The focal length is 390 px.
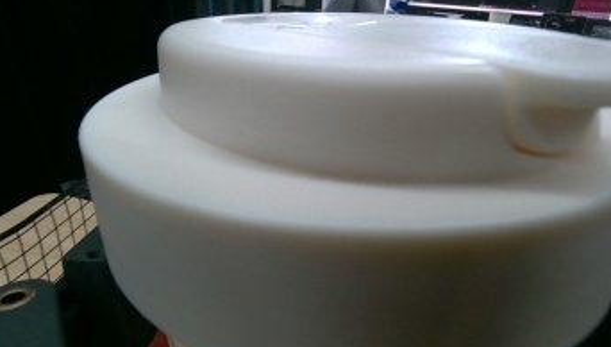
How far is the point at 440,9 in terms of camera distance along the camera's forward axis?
1.914 meters

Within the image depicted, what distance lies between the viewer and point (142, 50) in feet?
3.922

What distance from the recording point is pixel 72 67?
116.6 centimetres

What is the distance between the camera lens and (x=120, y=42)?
3.918 ft

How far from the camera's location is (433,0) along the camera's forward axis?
1.928 meters
